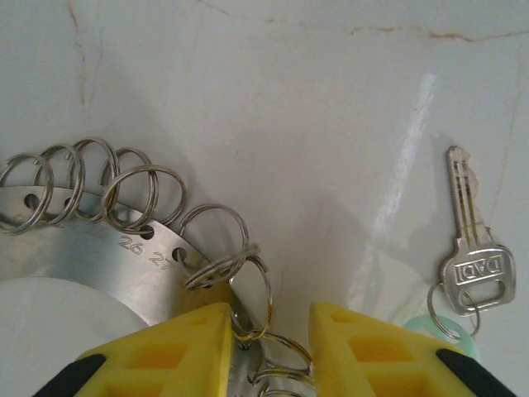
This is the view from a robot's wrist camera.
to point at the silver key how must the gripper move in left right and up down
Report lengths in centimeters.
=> 6.6 cm right; 1.0 cm up.
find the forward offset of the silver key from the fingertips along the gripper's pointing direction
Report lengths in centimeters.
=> 1.4 cm.
